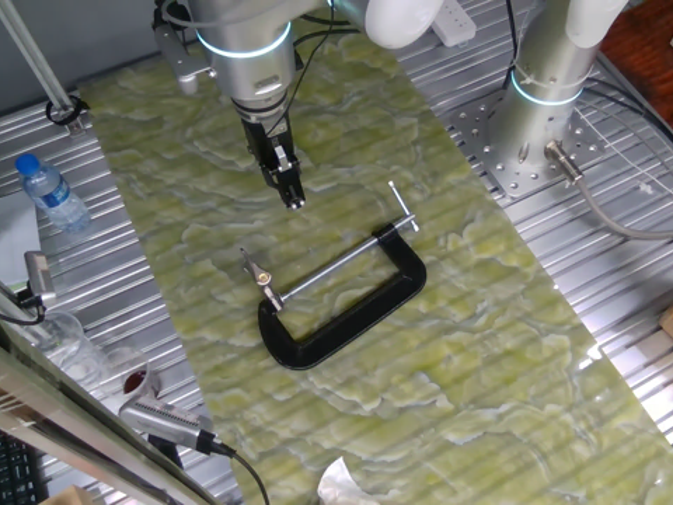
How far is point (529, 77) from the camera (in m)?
1.06
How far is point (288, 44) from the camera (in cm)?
72.1
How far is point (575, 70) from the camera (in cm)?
102.0
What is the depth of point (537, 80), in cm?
105.0
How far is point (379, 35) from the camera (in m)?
0.64
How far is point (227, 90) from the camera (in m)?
0.73
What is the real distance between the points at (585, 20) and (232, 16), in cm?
52.5
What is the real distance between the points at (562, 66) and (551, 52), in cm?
3.2
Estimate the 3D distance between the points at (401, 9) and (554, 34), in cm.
43.1
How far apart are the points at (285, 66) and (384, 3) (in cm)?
16.4
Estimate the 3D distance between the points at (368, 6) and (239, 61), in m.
0.16
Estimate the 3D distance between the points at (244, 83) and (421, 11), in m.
0.21
